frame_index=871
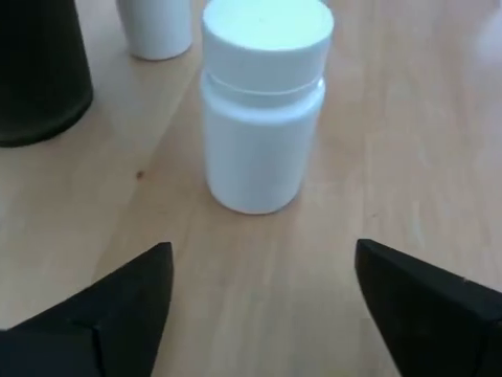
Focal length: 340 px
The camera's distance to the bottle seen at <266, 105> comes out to 9.4 cm.
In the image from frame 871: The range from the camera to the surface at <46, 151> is 15.1 cm.
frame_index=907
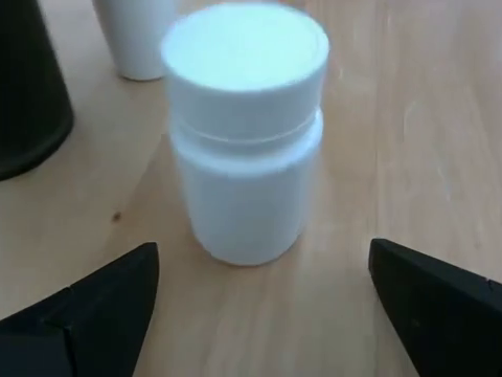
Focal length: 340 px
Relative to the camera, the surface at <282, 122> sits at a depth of 6.9 cm.
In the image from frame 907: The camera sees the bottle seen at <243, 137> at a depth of 7.0 cm.
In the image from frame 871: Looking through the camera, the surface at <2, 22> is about 11.1 cm away.
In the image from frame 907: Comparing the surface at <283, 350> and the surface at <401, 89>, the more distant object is the surface at <401, 89>.
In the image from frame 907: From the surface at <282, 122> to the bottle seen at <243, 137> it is 0.8 cm.
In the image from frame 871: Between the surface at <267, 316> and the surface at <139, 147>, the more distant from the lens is the surface at <139, 147>.
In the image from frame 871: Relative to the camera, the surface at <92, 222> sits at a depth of 13.0 cm.
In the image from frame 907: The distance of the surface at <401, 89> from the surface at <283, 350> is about 14.4 cm.
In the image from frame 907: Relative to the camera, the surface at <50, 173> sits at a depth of 14.0 cm.
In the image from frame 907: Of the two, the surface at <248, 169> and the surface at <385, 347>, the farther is the surface at <385, 347>.
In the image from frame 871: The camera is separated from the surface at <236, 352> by 10.5 cm.
